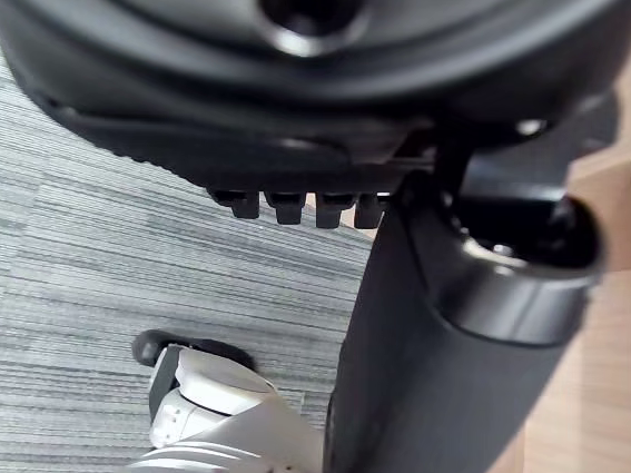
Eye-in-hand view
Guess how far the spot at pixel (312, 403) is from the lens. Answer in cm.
61.3
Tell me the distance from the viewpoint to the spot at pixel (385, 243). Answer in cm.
6.2
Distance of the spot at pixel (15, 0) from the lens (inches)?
1.5
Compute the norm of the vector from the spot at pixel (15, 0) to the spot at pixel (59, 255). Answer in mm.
577
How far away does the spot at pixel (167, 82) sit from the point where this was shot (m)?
0.045
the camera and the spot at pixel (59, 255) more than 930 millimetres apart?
no
